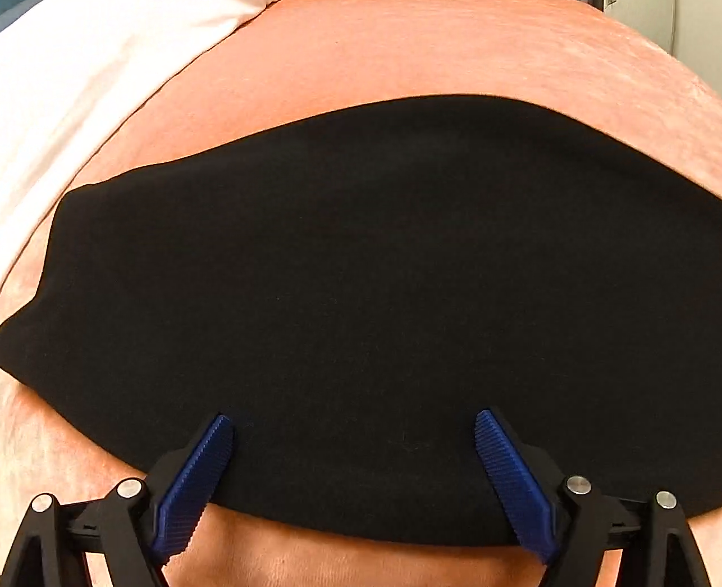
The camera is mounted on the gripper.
**More than 8.6 inches between the camera and the orange bed cover located at (437, 47)? Not visible? Then just say absent.**
Yes.

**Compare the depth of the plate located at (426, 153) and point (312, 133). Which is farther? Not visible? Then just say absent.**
absent

**how far away is point (251, 269) from the camera in this shot
(Unit: inches) No need to be exact.**
6 inches.

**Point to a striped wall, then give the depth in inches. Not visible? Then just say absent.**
absent

